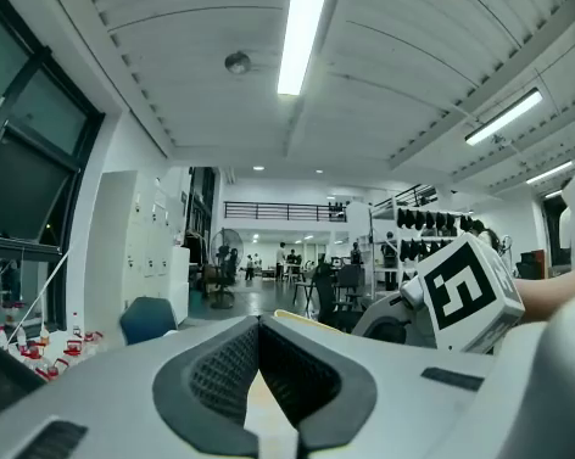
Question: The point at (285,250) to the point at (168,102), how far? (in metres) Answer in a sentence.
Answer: Measured point to point, the point at (285,250) and the point at (168,102) are 4.77 m apart.

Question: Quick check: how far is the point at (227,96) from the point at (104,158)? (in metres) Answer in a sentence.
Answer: The point at (227,96) and the point at (104,158) sit about 1.70 m from each other.

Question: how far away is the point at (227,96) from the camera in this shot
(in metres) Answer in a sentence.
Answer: In this image, the depth of the point at (227,96) is roughly 2.02 m.

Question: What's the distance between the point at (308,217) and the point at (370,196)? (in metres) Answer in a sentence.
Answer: Between the point at (308,217) and the point at (370,196), the distance is 2.36 m.

